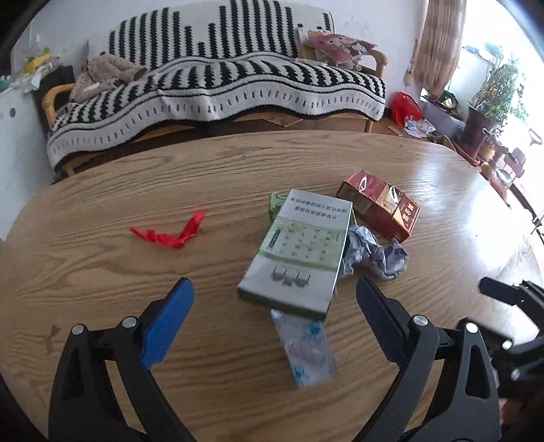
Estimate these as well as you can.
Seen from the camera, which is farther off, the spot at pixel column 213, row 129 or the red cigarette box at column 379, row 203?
spot at pixel column 213, row 129

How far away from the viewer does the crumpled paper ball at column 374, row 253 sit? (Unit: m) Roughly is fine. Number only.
0.16

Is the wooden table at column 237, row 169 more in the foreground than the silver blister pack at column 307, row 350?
no

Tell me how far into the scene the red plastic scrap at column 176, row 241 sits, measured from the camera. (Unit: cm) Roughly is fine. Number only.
18

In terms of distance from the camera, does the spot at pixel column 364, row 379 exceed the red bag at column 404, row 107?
no

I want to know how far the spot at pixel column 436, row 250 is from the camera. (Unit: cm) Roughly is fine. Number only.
19

